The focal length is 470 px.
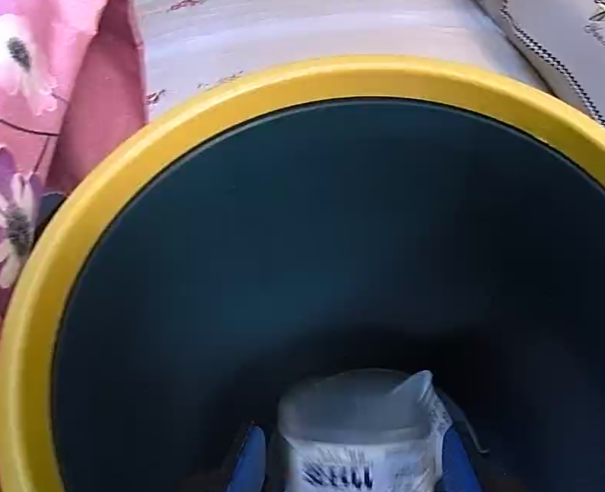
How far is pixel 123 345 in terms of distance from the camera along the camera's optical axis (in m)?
0.167

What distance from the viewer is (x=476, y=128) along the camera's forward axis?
177mm

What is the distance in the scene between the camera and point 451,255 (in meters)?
0.214

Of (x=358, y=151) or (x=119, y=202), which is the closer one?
(x=119, y=202)

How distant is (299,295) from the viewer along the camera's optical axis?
23.7 centimetres

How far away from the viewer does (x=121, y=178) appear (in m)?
0.164

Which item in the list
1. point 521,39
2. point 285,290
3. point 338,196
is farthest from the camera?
point 521,39

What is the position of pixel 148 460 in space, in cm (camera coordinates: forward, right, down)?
(16.3, -6.3, 8.1)

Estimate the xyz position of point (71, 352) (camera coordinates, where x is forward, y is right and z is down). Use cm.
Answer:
(13.9, -7.8, 3.2)

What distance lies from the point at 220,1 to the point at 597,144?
62.27 inches

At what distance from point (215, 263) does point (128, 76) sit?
1.001 feet

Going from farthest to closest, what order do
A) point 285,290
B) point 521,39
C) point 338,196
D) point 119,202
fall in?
1. point 521,39
2. point 285,290
3. point 338,196
4. point 119,202

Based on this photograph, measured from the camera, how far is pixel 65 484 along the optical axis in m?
0.106

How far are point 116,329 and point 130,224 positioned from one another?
3.9cm

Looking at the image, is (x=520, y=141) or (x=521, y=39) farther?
(x=521, y=39)

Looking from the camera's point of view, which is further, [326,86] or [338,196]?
[338,196]

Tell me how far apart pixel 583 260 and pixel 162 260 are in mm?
166

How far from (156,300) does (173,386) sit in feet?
0.137

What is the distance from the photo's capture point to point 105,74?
0.387 meters

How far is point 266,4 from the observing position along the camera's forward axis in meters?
1.357

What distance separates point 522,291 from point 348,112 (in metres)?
0.109

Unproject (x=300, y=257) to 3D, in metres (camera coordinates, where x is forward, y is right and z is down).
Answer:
(0.227, -0.001, 0.006)

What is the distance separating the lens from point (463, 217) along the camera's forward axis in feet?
0.657
